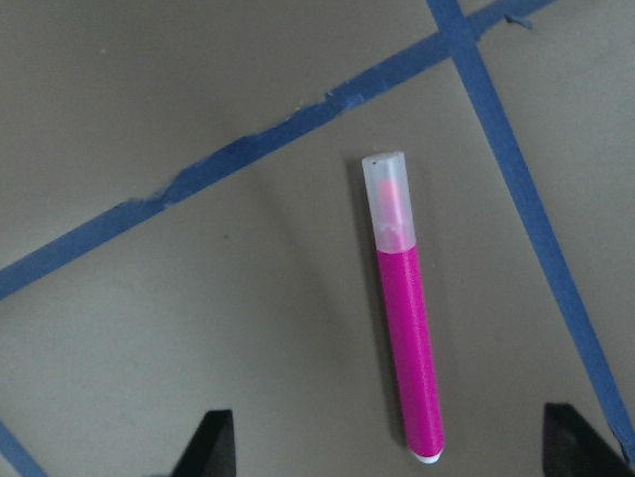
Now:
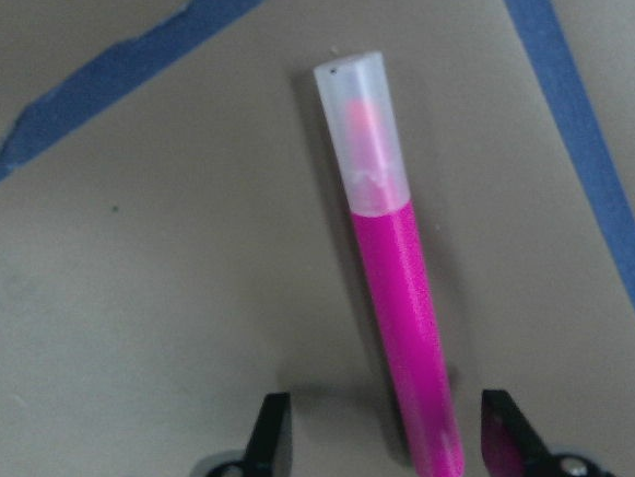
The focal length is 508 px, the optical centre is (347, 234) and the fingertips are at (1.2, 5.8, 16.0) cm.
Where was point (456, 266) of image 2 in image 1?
[445, 293]
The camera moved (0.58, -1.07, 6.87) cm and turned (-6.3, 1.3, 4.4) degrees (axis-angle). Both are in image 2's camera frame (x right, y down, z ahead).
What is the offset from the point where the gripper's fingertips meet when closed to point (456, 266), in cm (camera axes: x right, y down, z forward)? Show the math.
In image 1: (445, 293)
Lens distortion: small
With the camera's turn undone = (445, 293) rotated by (6.3, -1.3, -4.4) degrees = (435, 230)
Parallax in y = 230 - 266 = -36 px
Pixels from centre = 230 - 234 = -4 px
Depth = (focal length * move down - pixels from centre * move ahead) / parallax = (508 * (-1.07) - (-4) * 6.87) / (-36) = (-543.56 - (-27.48)) / (-36) = -516.08 / (-36) = 14.3 cm
Right of the camera = (x - centre x) * depth / focal length = (456 - 347) * 14.3 / 508 = 3.1 cm
Down from the camera = (y - centre y) * depth / focal length = (266 - 234) * 14.3 / 508 = 0.9 cm
Offset = (right, down, depth) - fingertips = (3.1, 0.9, 14.3) - (1.2, 5.8, 16.0) = (1.9, -4.9, -1.7) cm
Between the fingers? no
